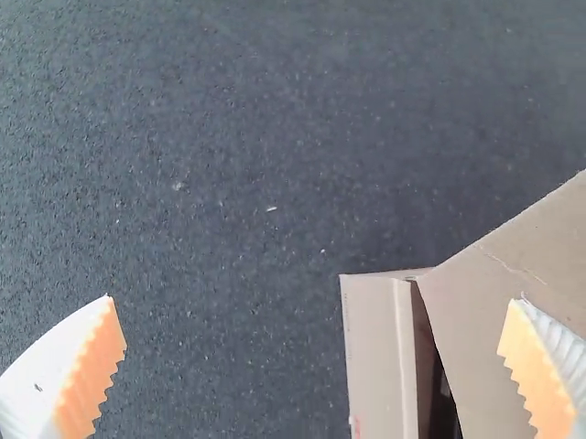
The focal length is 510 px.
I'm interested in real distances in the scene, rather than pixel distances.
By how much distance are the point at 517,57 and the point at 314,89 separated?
143 mm

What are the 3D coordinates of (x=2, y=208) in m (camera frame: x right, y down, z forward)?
(-0.171, -0.011, 0.224)

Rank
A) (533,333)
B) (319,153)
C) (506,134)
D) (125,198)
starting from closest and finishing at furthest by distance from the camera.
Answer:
(533,333), (125,198), (319,153), (506,134)

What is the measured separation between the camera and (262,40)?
0.26m

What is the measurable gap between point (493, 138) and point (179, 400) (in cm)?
22.8

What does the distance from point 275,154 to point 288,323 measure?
0.09m

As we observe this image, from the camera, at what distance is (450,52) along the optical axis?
28.2 cm

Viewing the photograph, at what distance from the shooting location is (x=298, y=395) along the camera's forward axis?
0.24m

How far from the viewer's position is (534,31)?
0.980 feet

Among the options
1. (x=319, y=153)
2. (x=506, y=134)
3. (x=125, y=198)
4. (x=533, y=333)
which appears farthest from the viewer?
(x=506, y=134)

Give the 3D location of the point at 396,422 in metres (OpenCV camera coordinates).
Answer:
(0.030, 0.073, 0.175)

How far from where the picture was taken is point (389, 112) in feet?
0.88

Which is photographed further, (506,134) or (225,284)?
(506,134)

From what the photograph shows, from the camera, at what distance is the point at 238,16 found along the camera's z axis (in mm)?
260

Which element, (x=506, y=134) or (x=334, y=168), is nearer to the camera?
(x=334, y=168)

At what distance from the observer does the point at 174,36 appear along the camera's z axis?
0.25m

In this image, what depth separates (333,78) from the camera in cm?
26.5

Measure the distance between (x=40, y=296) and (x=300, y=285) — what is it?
0.14m

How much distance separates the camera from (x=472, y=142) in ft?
0.91

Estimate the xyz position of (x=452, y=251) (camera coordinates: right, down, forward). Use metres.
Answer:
(0.074, 0.013, 0.267)

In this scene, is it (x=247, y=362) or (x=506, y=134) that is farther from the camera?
(x=506, y=134)

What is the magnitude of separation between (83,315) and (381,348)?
117mm

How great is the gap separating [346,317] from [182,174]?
0.355 feet
